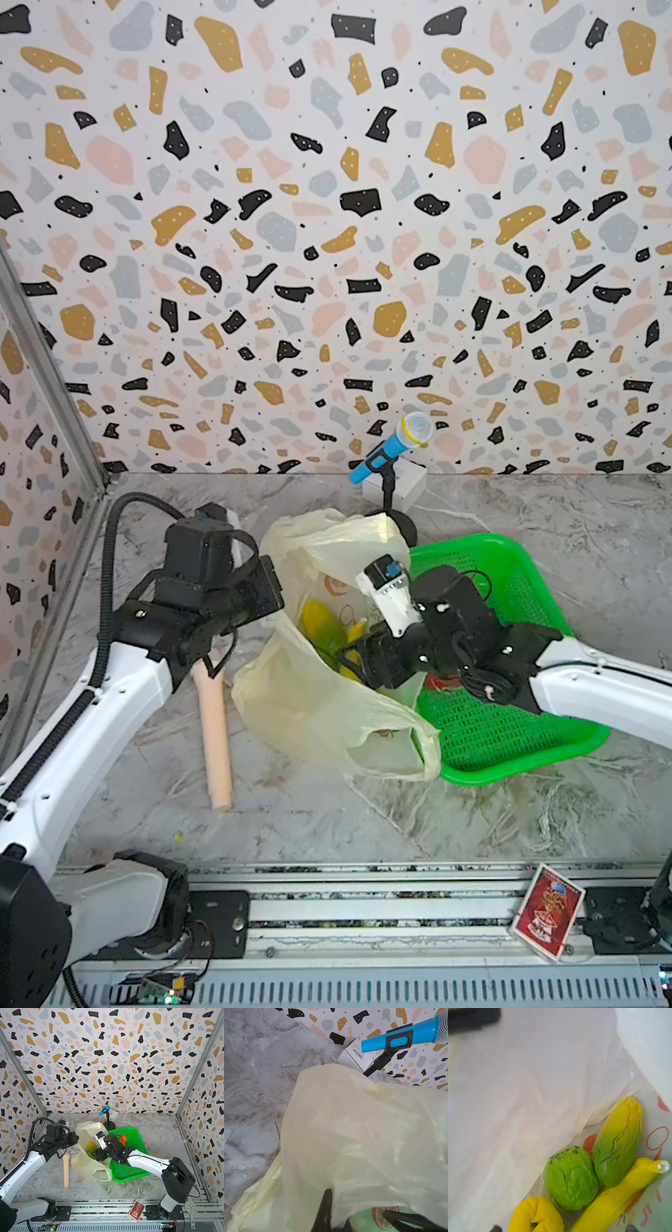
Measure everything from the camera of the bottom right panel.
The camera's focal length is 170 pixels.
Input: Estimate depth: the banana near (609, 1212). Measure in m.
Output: I'd say 0.192 m.
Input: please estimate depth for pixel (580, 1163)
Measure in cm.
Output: Estimated at 20.3 cm.
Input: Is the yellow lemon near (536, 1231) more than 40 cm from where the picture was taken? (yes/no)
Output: No.
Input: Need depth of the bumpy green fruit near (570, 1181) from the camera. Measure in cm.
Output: 19.5 cm from the camera.
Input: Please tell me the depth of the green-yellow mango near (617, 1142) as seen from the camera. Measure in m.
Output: The depth is 0.194 m.
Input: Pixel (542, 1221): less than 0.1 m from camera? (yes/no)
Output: No.
